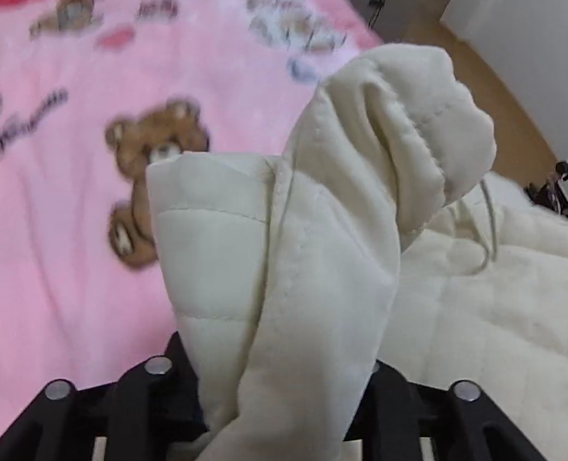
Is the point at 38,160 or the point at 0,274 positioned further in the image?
the point at 38,160

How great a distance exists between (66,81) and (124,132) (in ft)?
0.59

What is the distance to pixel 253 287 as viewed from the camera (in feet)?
0.26

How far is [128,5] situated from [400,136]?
72.4cm

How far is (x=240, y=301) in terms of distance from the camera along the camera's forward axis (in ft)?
0.26

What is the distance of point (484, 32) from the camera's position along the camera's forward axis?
5.596 ft

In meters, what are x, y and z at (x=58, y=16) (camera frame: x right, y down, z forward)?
(-0.492, -0.473, 0.501)

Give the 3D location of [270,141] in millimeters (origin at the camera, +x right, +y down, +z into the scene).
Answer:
(-18, -116, 428)

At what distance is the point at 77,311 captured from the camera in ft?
0.93

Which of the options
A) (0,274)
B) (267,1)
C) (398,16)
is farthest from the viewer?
(398,16)

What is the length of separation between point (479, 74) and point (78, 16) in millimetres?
2200

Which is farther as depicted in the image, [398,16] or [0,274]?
[398,16]

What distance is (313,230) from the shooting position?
0.08 metres

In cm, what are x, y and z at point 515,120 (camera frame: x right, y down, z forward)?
(141.8, -65.1, 160.8)

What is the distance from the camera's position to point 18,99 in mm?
385

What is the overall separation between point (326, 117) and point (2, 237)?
39.9 centimetres

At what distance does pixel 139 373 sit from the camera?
0.240 ft

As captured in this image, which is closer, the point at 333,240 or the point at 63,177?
the point at 333,240

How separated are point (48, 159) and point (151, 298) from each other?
0.793 feet

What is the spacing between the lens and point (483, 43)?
1.76 meters

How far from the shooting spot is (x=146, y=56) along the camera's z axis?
464 mm

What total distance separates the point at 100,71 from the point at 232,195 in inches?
20.17

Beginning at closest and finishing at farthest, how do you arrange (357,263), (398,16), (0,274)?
(357,263) < (0,274) < (398,16)
